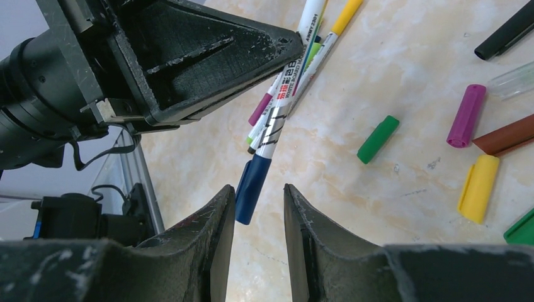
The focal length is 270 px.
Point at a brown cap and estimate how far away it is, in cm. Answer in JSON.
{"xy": [512, 136], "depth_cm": 15.9}
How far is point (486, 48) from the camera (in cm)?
17.9
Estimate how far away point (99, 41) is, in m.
0.13
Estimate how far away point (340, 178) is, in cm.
23.9
